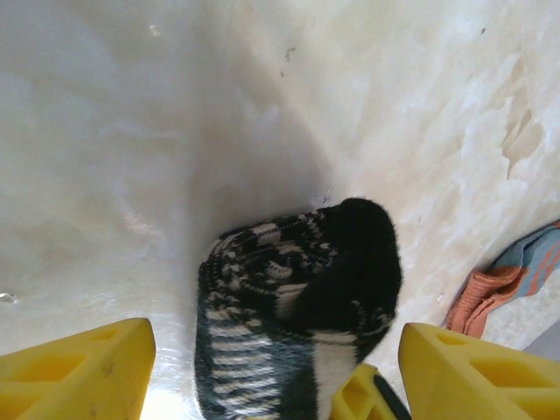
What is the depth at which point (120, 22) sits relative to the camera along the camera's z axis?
0.07 metres

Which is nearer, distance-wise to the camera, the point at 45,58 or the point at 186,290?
the point at 45,58

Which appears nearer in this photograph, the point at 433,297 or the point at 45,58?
the point at 45,58

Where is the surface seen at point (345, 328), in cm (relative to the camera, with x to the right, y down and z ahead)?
(1.9, 3.1, 9.4)

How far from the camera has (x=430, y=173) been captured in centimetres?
15.9

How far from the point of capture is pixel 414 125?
13.5 cm

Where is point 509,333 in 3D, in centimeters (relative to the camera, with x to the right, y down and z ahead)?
(31.9, 16.4, 46.1)

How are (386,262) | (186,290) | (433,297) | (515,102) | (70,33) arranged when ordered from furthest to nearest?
(433,297), (515,102), (186,290), (386,262), (70,33)

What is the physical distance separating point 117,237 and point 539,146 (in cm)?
22.3

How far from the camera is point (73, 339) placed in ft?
0.25

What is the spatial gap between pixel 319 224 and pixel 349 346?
0.04 meters

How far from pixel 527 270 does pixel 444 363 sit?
0.24 meters

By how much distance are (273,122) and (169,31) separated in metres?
0.04

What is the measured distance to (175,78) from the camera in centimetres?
8.5

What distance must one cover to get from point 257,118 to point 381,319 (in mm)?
68

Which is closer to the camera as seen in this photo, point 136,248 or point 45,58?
point 45,58

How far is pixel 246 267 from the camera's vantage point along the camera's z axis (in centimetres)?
10.3

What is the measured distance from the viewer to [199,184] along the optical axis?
106 mm

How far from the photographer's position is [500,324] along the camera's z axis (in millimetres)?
403

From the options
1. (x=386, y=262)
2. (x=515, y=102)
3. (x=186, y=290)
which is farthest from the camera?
(x=515, y=102)

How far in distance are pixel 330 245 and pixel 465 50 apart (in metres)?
0.09

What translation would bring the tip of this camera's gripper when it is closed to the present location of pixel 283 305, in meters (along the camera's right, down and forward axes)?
(0.002, -0.009, 0.001)

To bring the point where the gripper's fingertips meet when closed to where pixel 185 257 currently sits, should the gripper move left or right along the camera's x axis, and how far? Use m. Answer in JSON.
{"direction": "left", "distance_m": 0.032}

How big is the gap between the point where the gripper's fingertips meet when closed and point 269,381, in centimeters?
2.4

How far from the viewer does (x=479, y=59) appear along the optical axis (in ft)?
0.43

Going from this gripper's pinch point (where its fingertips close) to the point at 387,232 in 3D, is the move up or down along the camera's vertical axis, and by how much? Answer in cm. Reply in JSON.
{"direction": "up", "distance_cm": 2.8}

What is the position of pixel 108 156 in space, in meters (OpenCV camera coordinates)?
(-0.043, -0.015, 0.088)
